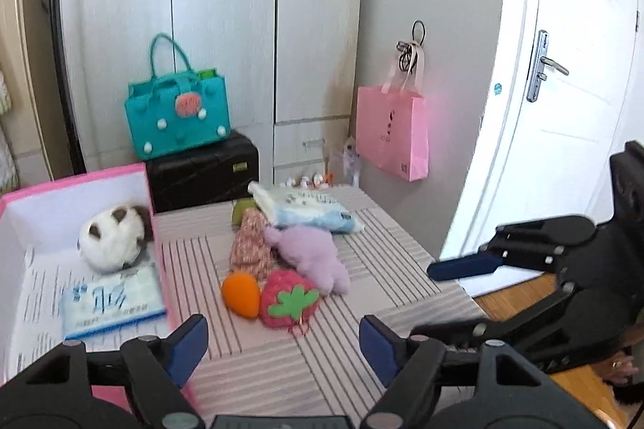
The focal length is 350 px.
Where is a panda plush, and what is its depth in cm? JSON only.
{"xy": [111, 240], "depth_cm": 35.9}
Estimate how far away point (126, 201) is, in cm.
40.8
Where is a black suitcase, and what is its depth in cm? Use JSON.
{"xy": [217, 172], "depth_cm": 101.7}
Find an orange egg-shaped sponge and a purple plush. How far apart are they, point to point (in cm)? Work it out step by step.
Orange egg-shaped sponge: pixel (240, 290), depth ~ 35.0 cm
Purple plush: pixel (307, 248), depth ~ 39.9 cm
Offset across the image ~ 8.3 cm
Depth offset = 39.9 - 35.0 = 4.9 cm
Distance = sqrt(offset across the image**2 + depth offset**2) = sqrt(8.3**2 + 4.9**2) = 9.6 cm
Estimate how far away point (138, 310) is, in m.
0.336
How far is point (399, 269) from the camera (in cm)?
42.7
